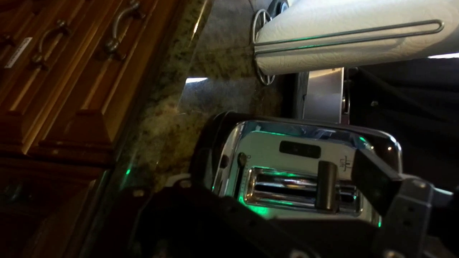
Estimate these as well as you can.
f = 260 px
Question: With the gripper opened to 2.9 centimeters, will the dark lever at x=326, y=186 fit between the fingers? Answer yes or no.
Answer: yes

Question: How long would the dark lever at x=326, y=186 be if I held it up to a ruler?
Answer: 3.9 centimeters

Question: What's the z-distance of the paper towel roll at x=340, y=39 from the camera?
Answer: 35.5 centimeters

